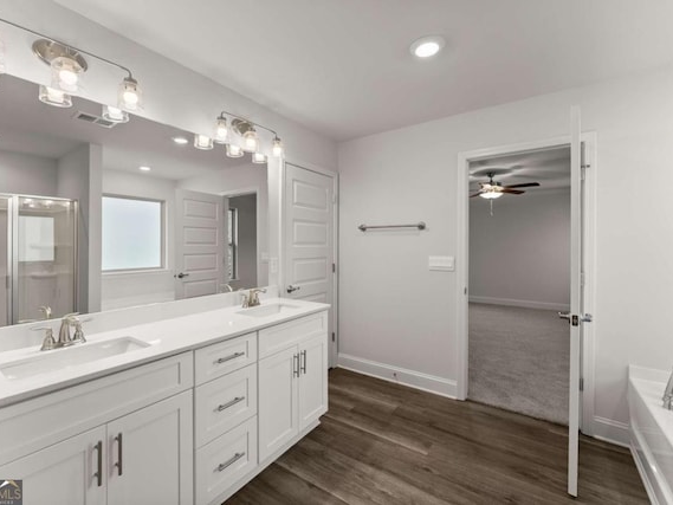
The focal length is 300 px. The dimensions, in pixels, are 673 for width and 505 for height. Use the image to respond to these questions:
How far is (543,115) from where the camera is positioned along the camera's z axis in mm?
2362

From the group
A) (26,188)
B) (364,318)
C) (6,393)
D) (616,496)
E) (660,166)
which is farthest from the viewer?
(364,318)

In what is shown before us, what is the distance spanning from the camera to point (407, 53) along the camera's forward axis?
6.02 feet

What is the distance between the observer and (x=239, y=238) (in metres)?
2.40

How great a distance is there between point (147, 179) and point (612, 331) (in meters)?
3.22

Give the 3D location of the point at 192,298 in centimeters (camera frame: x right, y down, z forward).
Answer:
(-99, 32, 204)

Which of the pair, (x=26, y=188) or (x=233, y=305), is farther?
(x=233, y=305)

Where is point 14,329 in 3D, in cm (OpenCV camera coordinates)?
(-144, 34, 130)

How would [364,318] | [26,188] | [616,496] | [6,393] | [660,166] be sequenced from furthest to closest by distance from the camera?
1. [364,318]
2. [660,166]
3. [616,496]
4. [26,188]
5. [6,393]

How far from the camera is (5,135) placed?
128 centimetres

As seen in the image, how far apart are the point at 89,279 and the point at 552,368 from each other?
425cm

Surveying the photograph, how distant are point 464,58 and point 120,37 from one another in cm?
197

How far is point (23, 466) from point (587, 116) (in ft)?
11.4

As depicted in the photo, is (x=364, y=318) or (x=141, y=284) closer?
(x=141, y=284)

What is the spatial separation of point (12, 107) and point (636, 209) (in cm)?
352

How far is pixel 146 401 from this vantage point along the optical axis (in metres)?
1.22

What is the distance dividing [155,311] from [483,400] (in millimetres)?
2688

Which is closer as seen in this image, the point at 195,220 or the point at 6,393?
the point at 6,393

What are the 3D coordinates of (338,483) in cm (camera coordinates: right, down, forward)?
(1, 130, 171)

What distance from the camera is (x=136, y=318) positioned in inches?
67.1

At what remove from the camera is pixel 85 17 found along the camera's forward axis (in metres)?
1.47

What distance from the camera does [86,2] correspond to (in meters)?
1.38

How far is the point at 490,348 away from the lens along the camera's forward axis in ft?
13.5
